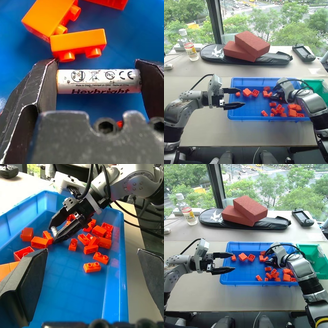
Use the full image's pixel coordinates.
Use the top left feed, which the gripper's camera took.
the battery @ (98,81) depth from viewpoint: 9.6cm.
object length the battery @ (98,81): 4.7cm.
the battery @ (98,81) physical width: 1.3cm.
